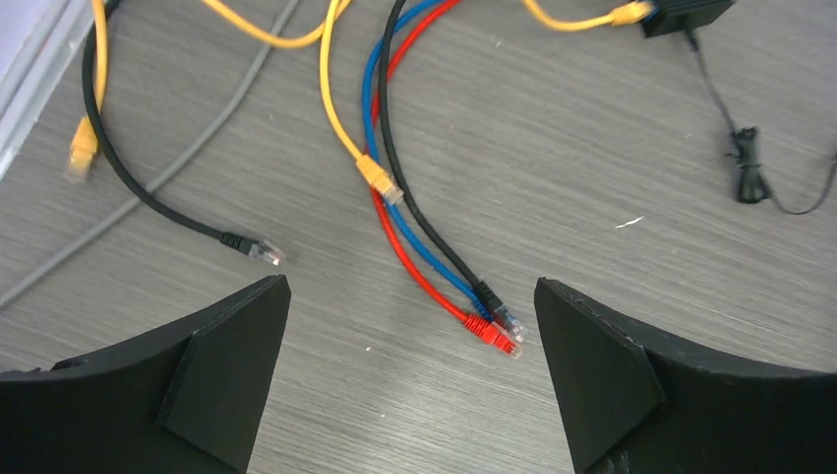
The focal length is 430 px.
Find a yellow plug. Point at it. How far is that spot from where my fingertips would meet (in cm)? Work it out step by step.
Where the fingertips would meet: at (409, 290), depth: about 14.9 cm
Yellow plug: at (85, 143), depth: about 27.8 cm
Forward = object depth - fingertip depth = 27.8 - 14.9 = 12.9 cm
Right of the fingertips: about -21.6 cm
Down from the fingertips: about -8.0 cm
Straight-line distance = sqrt(forward^2 + right^2 + down^2) = sqrt(12.9^2 + (-21.6)^2 + (-8.0)^2) = 26.4 cm
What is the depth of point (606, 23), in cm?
35.0
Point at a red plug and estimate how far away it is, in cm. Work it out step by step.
Location: (487, 330)
Edge pixels: (466, 319), (520, 349)
Size in the image = sqrt((520 - 466)^2 + (349 - 319)^2) = 62 px
Real size: about 4.3 cm
Depth = focal length * real size / size in the image = 430 * 4.3 / 62 = 29.8 cm
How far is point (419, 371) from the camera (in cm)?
29.4
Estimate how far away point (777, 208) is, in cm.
34.9
